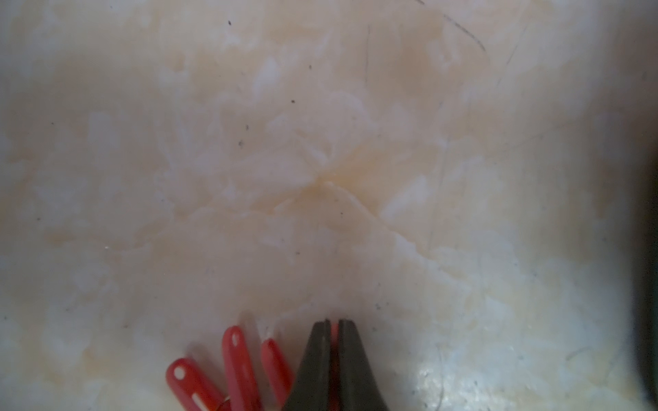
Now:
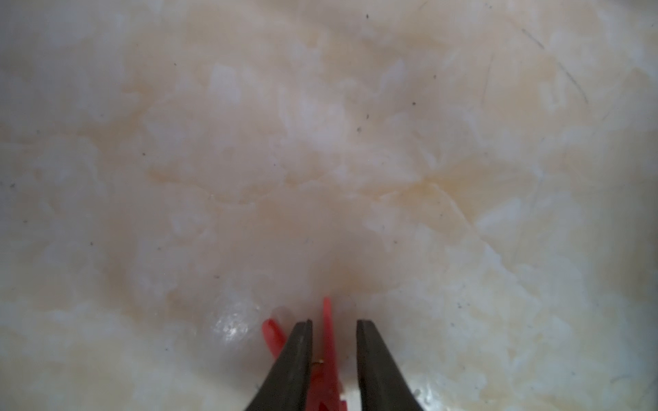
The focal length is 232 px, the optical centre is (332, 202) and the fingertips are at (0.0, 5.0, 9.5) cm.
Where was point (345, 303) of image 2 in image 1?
[256, 328]
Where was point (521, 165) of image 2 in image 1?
[421, 139]
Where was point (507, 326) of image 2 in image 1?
[435, 319]
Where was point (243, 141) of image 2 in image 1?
[128, 184]
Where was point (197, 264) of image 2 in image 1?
[105, 317]
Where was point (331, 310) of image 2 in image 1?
[243, 338]
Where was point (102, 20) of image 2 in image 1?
out of view
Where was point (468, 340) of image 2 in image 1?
[395, 342]
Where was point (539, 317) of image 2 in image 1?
[470, 302]
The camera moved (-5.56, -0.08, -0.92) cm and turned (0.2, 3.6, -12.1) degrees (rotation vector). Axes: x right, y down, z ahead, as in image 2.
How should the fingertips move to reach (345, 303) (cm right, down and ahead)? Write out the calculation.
In image 1: (256, 328)
Lens distortion: small
Without the rotation = (256, 328) rotated by (-0.2, -3.6, 12.1) degrees = (214, 312)
Parallax in x = 214 − 345 = -131 px
Pixels from centre = 214 − 332 = -118 px
Depth = (focal length × move right − pixels from centre × move ahead) ÷ parallax = (232 × (-5.56) − (-118) × (-0.92)) ÷ (-131) = (-1289.92 − 108.56) ÷ (-131) = -1398.48 ÷ (-131) = 10.7 cm
Right of the camera ≈ 0.6 cm
Down from the camera ≈ 4.4 cm
Offset = (right, down, depth) − fingertips = (0.6, 4.4, 10.7) − (0.0, 5.0, 9.5) = (0.6, -0.6, 1.2) cm
Would the fingertips close on that exact spot? maybe
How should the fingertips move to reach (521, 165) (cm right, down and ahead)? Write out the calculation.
In image 1: (421, 139)
Lens distortion: small
Without the rotation = (421, 139) rotated by (-0.2, -3.6, 12.1) degrees = (415, 159)
Parallax in x = 415 − 521 = -106 px
Pixels from centre = 415 − 332 = 83 px
Depth = (focal length × move right − pixels from centre × move ahead) ÷ parallax = (232 × (-5.56) − 83 × (-0.92)) ÷ (-106) = (-1289.92 − (-76.36)) ÷ (-106) = -1213.56 ÷ (-106) = 11.4 cm
Right of the camera = (x − centre x) × depth ÷ focal length = (521 − 332) × 11.4 ÷ 232 = 9.3 cm
Down from the camera = (y − centre y) × depth ÷ focal length = (165 − 202) × 11.4 ÷ 232 = -1.8 cm
Offset = (right, down, depth) − fingertips = (9.3, -1.8, 11.4) − (0.0, 5.0, 9.5) = (9.3, -6.8, 1.9) cm
Would the fingertips close on that exact spot? no
